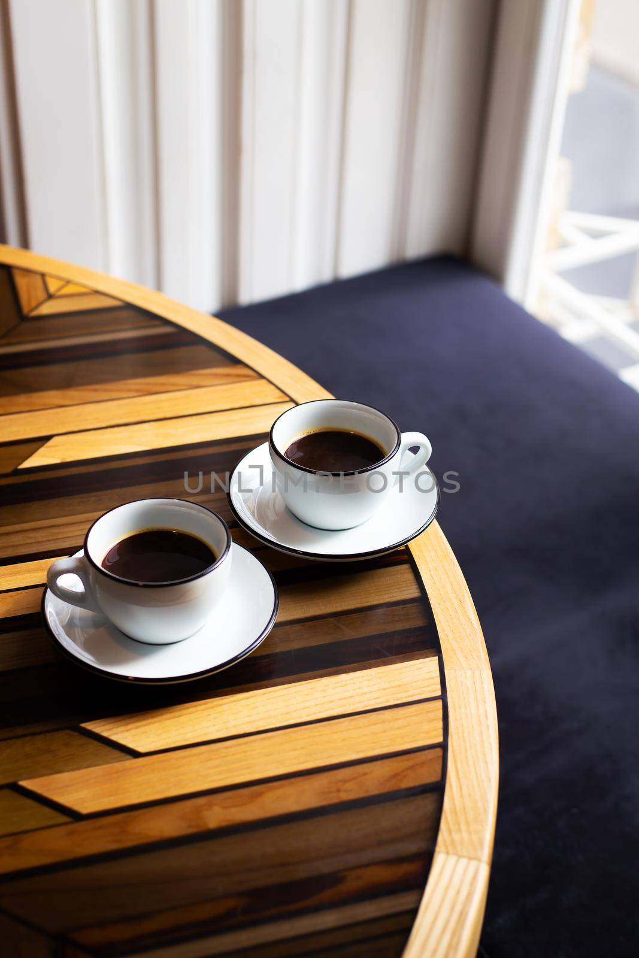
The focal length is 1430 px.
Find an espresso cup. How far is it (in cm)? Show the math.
Location: (143, 597)
Opposite edges: (51, 589), (231, 557)
Apparent span = sqrt((231 - 51)**2 + (589 - 557)**2) = 183 px
Physical span ~ 11.2 cm
Distance from the camera = focal length * physical span / apparent span = 1430 * 11.2 / 183 = 87.5 cm
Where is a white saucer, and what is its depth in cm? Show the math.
Location: (174, 657)
Opposite edges: (59, 648), (276, 613)
Apparent span = sqrt((276 - 59)**2 + (648 - 613)**2) = 220 px
Physical span ~ 13.7 cm
Distance from the camera = focal length * physical span / apparent span = 1430 * 13.7 / 220 = 89.0 cm
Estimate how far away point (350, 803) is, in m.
0.828
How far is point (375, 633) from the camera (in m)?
0.934
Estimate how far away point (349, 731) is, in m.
0.870
